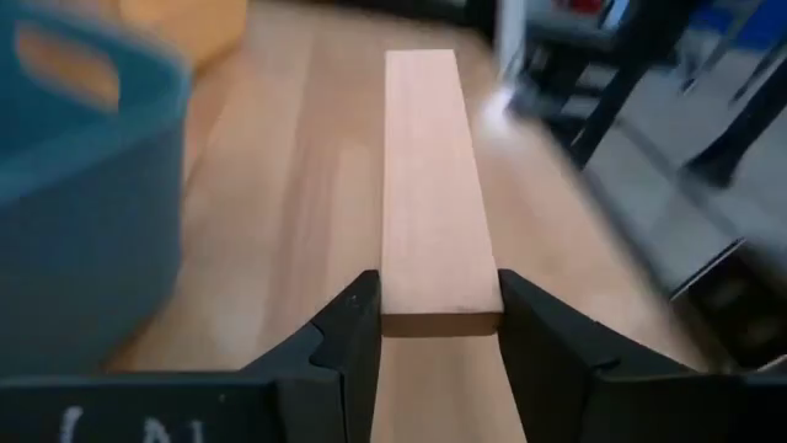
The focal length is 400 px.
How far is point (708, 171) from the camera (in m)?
2.13
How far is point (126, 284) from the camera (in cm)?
11.3
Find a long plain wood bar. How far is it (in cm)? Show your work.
Location: (431, 185)
Edges: (383, 195), (481, 191)
Size in the image = sqrt((481 - 383)**2 + (195 - 191)**2) = 98 px
True size ~ 3.1 cm
Depth = focal length * true size / size in the image = 400 * 3.1 / 98 = 12.7 cm
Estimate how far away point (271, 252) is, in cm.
17.0
